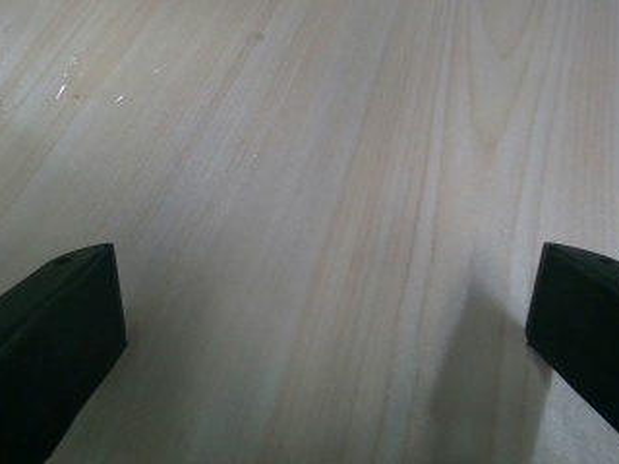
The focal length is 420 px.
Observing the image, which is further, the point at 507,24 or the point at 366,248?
the point at 507,24

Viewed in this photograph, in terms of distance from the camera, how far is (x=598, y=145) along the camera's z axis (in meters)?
0.130

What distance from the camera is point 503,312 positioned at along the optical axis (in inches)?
4.06

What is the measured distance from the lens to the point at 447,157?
12.4cm

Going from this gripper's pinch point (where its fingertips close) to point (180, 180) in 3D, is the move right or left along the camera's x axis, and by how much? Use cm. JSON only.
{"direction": "left", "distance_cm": 3.8}

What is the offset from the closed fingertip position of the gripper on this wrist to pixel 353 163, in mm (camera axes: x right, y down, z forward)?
(10, -27, 7)

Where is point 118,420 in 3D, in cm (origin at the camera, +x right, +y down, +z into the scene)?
(-4.0, 4.0, 8.6)

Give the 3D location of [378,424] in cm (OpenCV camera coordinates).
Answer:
(1.4, 4.1, 8.9)

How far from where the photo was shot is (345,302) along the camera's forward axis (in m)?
0.101

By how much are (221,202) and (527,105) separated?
0.329 feet

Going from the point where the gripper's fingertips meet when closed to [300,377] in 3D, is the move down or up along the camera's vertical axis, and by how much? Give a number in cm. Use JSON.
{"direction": "down", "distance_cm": 2.5}

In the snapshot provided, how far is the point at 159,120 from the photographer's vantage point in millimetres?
123

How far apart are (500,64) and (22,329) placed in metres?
0.152

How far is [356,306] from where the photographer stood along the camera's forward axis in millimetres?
101

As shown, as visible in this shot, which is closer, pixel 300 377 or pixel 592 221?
pixel 300 377

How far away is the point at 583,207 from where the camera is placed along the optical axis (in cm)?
11.9

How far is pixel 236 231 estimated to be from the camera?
10.8cm

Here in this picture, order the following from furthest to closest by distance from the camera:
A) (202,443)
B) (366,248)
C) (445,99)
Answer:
(445,99) → (366,248) → (202,443)

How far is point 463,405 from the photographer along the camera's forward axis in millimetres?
93

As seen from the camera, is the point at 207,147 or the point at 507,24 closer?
the point at 207,147

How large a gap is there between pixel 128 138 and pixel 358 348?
8.7 cm

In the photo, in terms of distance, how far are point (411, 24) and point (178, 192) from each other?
4.05 inches

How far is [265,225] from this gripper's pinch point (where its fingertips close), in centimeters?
1.7

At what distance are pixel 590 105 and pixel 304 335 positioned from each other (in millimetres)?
117

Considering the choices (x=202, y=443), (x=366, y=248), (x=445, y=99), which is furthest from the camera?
(x=445, y=99)

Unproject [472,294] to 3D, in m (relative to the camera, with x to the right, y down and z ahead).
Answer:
(0.040, 0.015, 0.105)

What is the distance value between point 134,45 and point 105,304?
0.101 meters
